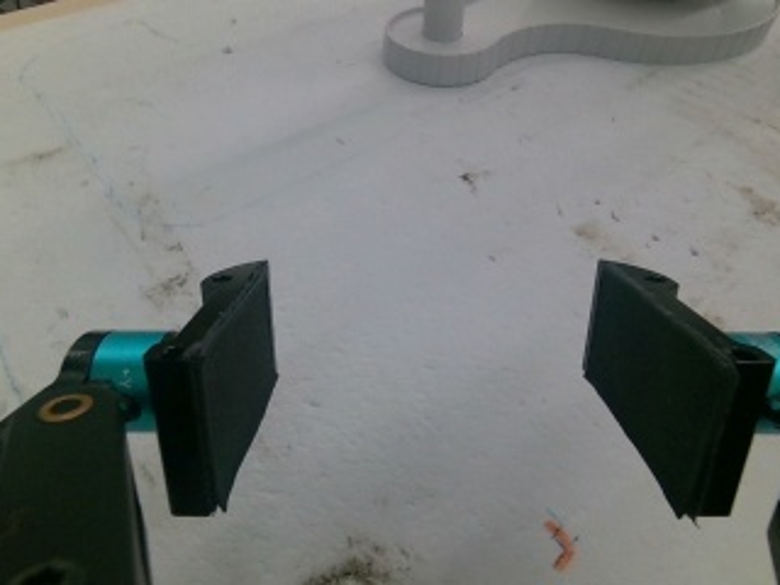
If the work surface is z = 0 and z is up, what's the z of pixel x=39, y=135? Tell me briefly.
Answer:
Relative to the work surface, the height of pixel x=39, y=135 is 0 millimeters.
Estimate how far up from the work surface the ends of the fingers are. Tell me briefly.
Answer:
To bring its tips level with the work surface, the hand must descend 44 millimeters.
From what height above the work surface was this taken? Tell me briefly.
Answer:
The camera is 134 millimeters above the work surface.
